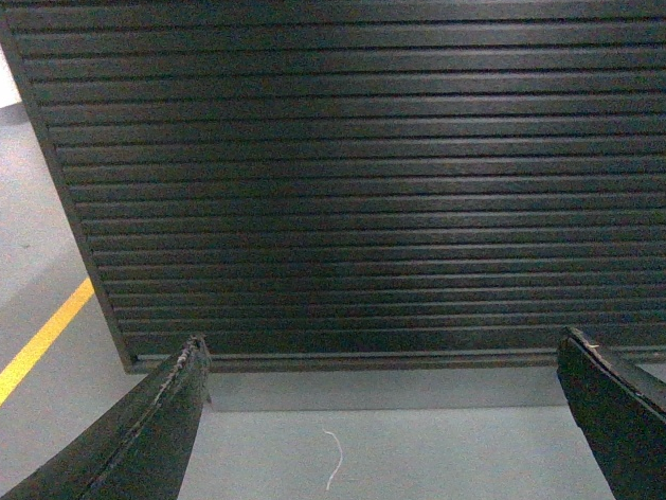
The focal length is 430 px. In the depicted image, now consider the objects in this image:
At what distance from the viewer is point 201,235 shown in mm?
532

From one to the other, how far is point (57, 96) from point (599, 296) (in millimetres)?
692

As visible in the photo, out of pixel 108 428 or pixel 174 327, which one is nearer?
pixel 108 428

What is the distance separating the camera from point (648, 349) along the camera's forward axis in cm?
58.4

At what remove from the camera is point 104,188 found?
505mm

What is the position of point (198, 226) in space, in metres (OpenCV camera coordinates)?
(-0.164, -0.029, 0.525)

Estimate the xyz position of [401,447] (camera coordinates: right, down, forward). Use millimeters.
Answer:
(105, 304, 645)

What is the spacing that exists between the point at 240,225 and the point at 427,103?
0.835ft

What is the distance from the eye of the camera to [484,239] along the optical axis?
1.714 ft

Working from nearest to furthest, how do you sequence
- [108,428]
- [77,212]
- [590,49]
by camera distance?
[108,428] → [590,49] → [77,212]

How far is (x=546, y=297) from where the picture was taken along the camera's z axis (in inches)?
22.17

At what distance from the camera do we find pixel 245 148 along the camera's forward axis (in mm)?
477

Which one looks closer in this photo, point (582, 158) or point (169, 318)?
point (582, 158)

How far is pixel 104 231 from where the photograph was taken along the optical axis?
53.9cm

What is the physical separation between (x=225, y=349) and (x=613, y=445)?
594mm

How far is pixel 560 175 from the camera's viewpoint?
0.48m

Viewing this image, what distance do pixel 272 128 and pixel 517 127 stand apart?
0.27 meters

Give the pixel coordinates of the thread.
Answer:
[341,457]
